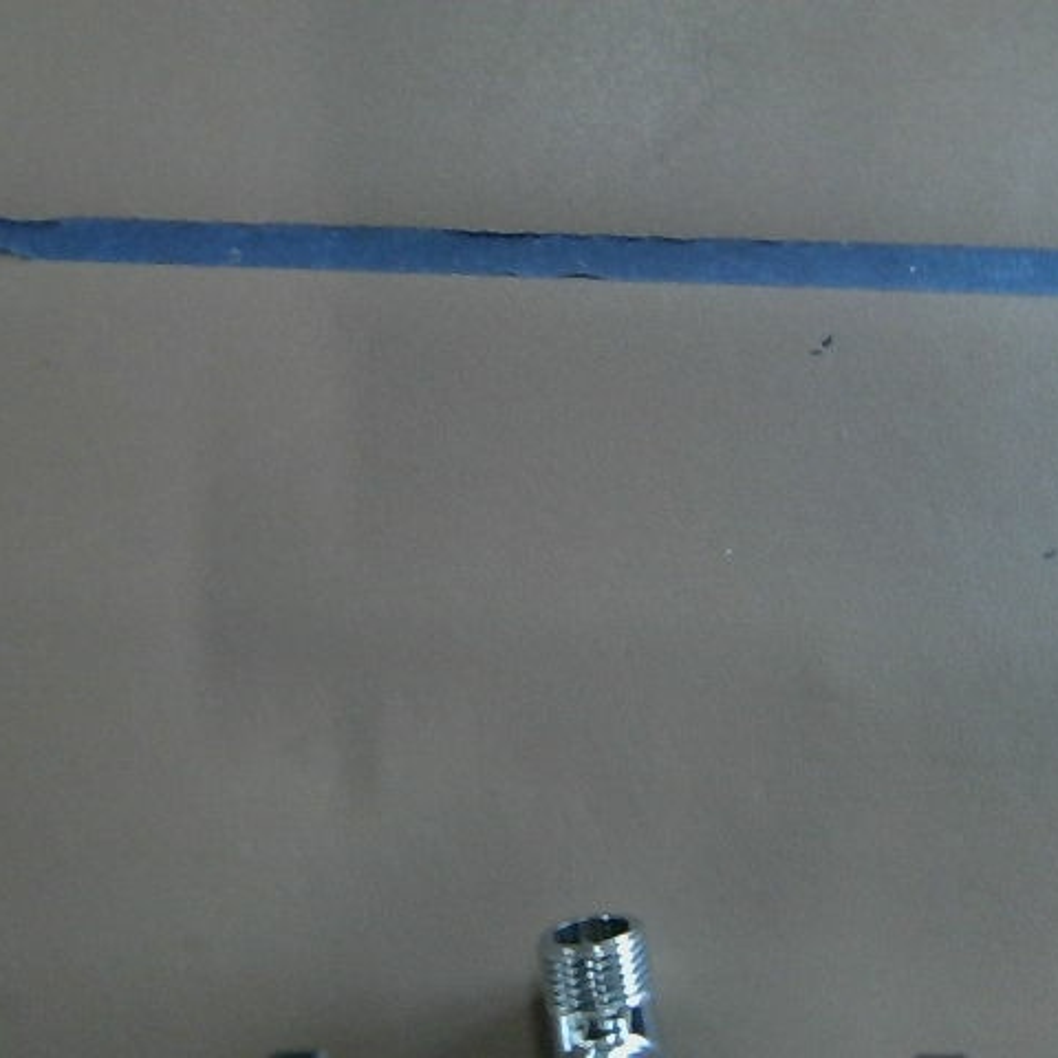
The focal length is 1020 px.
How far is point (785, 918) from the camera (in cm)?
21.5
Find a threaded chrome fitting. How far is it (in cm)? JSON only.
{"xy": [598, 997], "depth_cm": 18.3}
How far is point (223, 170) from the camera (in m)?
0.223
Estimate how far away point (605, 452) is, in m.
0.219
